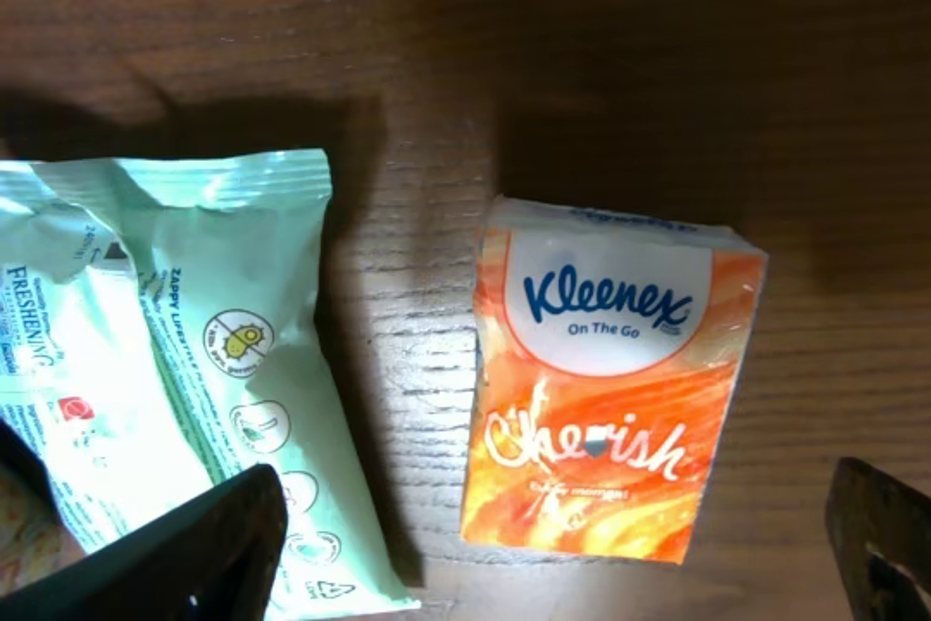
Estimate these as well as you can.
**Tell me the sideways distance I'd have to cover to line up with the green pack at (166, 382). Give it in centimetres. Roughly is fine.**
7 centimetres to the left

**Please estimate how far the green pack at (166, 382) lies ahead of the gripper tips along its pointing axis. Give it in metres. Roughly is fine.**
Approx. 0.02 metres

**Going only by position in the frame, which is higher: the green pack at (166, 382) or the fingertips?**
The green pack at (166, 382)

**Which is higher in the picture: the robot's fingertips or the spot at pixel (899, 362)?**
The spot at pixel (899, 362)

